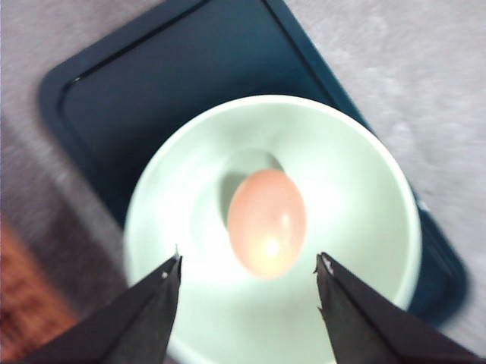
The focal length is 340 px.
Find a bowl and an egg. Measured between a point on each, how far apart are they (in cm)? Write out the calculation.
Bowl: at (237, 318), depth: about 19.6 cm
Egg: at (267, 208), depth: about 18.6 cm
Offset in the image plane: about 6.5 cm
Depth offset = 19.6 - 18.6 = 1.0 cm
Total distance = sqrt(offset in the image plane^2 + depth offset^2) = sqrt(6.5^2 + 1.0^2) = 6.6 cm
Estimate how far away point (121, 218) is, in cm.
20.5
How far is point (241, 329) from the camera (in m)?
0.19
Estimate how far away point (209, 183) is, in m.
0.21
